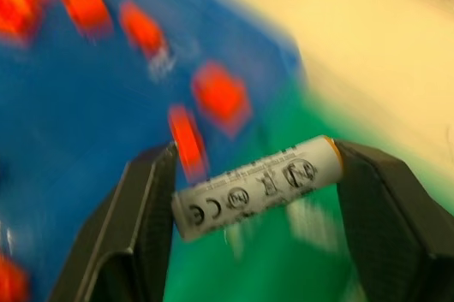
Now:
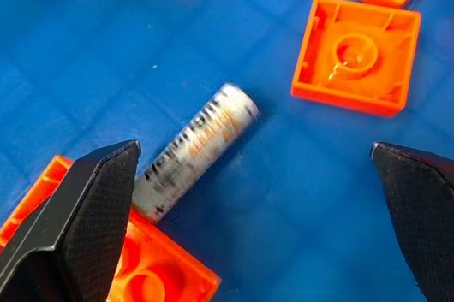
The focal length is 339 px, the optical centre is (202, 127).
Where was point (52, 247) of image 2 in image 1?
on the gripper
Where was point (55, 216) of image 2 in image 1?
on the gripper
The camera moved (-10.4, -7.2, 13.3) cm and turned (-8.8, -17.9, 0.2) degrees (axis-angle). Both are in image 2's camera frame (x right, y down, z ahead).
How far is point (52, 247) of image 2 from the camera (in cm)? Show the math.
Match in image 1: it moves with the camera, so can't triangulate
Depth by eye: about 5.6 cm
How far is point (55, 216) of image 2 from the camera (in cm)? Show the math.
Match in image 1: it moves with the camera, so can't triangulate
Depth by eye: about 6.3 cm
